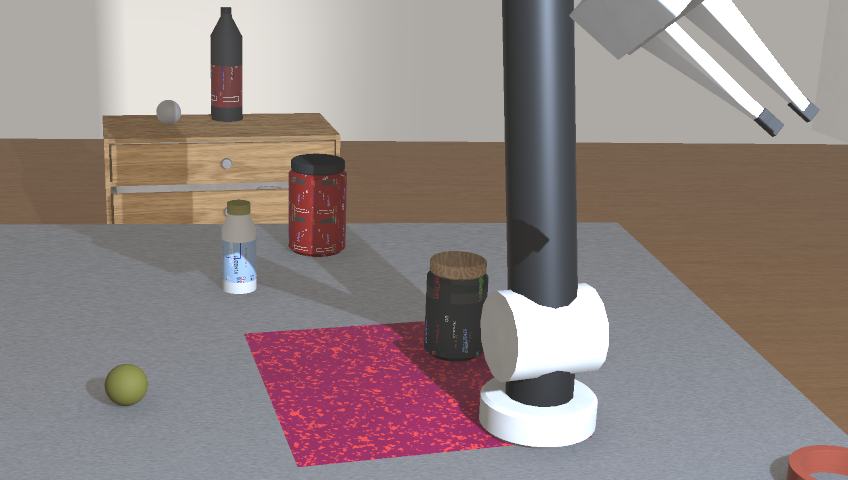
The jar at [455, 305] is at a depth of 1.3 metres.
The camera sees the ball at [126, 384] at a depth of 1.2 metres.
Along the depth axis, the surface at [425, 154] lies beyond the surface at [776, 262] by 1.4 metres.
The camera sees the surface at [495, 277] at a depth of 1.7 metres.
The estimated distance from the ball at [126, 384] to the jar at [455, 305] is 0.4 metres.
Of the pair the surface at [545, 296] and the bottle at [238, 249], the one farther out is the bottle at [238, 249].
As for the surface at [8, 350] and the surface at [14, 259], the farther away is the surface at [14, 259].
